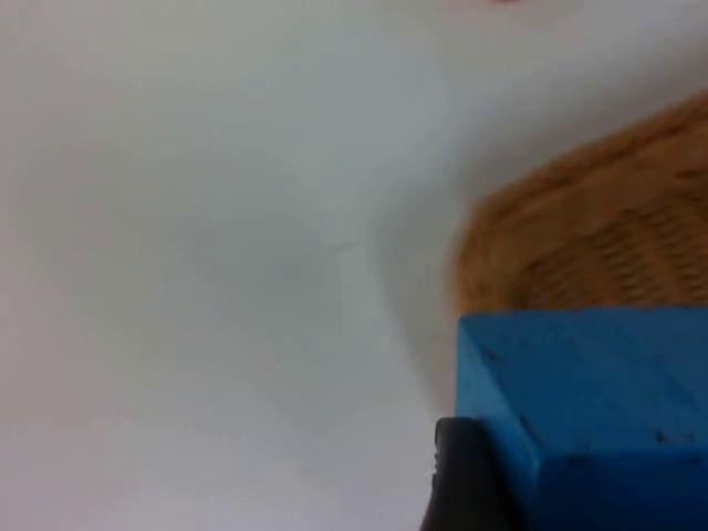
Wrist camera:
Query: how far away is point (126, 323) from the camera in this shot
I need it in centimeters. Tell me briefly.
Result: Point (126, 323) appears at a camera distance of 30.2cm.
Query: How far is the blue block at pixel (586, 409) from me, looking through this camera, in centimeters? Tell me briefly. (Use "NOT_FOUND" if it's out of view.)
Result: The blue block at pixel (586, 409) has a depth from the camera of 9.5cm.
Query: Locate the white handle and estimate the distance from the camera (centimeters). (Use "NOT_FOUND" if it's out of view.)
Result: NOT_FOUND
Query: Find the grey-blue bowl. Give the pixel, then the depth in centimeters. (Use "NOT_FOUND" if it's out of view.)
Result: NOT_FOUND
